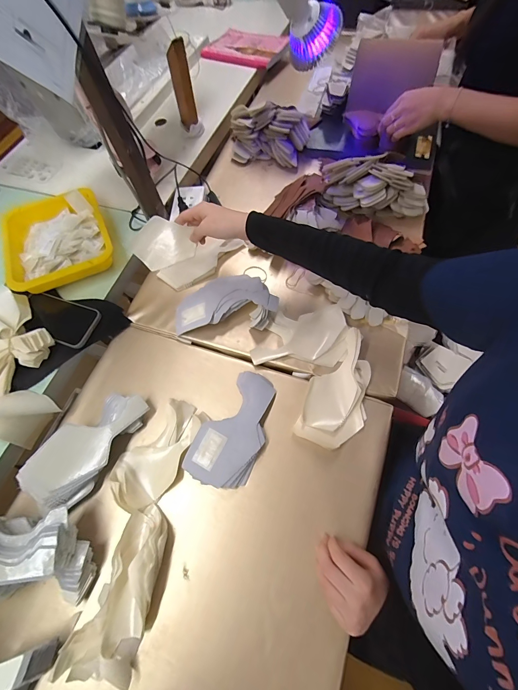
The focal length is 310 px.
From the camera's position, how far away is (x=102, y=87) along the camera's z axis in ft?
1.462

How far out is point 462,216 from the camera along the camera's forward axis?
2.553 feet

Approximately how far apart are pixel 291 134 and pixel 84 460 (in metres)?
0.796

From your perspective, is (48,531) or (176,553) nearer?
(48,531)

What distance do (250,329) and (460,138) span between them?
2.160 feet

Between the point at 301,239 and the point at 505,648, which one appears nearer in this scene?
the point at 505,648

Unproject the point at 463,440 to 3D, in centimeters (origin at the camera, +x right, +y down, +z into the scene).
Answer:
(17.4, 8.1, 26.3)

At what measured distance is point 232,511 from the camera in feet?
1.494

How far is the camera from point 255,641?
1.247 ft

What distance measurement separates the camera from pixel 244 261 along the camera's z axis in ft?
2.141

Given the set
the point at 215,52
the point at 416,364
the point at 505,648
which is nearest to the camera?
the point at 505,648

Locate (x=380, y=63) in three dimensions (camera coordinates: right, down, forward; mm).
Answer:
(290, -672, 735)

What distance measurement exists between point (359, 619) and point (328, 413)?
0.253 meters

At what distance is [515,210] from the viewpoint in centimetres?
72.5

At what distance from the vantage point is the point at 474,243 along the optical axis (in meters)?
0.792

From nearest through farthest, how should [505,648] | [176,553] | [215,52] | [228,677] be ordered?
[505,648]
[228,677]
[176,553]
[215,52]

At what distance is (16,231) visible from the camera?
64.4 centimetres

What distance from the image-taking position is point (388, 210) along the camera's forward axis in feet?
2.106

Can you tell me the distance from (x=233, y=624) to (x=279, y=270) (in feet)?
1.853

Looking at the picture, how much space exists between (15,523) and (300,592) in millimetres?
398

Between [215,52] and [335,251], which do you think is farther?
[215,52]

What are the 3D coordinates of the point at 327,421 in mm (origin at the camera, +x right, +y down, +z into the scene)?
(108, 121, 488)

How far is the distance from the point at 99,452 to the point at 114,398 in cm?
8.5
